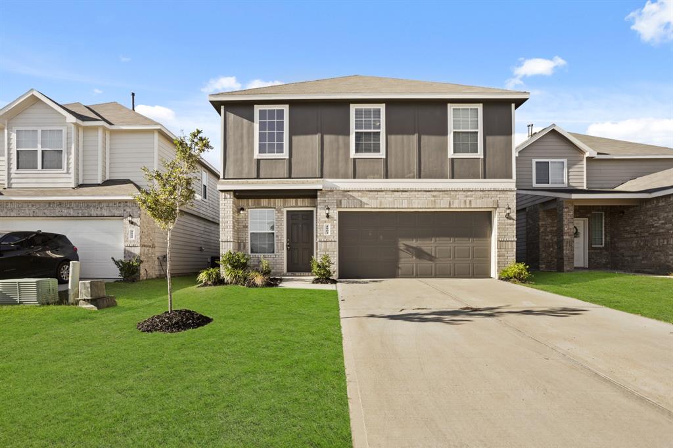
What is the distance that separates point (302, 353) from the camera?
211 inches

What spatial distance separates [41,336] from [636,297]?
12603mm

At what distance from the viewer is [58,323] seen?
728cm

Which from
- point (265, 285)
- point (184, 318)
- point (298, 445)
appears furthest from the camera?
point (265, 285)

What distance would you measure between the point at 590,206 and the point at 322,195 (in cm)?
1250

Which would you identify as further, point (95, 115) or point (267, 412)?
point (95, 115)

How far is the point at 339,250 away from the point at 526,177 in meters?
10.5

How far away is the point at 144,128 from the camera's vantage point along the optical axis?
49.5 ft

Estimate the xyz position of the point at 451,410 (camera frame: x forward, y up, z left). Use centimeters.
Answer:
(391, -182, -112)

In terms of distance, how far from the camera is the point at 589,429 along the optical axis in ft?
11.6

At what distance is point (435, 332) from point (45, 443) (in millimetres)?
5290

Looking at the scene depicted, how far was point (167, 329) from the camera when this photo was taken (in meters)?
6.66

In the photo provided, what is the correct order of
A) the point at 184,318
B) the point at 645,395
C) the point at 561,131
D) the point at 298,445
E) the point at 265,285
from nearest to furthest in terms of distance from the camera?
the point at 298,445 < the point at 645,395 < the point at 184,318 < the point at 265,285 < the point at 561,131

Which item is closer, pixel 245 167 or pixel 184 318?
pixel 184 318

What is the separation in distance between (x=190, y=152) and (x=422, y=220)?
27.5 feet

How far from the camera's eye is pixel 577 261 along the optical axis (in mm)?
17594

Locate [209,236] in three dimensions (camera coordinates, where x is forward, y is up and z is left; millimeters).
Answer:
(21266, -680, 6710)

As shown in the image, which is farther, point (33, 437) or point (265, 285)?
point (265, 285)

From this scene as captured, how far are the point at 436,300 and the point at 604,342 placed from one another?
386 cm

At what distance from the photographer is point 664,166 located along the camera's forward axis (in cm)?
1914

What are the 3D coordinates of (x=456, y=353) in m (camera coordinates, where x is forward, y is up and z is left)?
(5.61, -1.81, -1.68)

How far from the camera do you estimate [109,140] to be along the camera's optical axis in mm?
15445

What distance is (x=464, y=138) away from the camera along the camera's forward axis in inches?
528
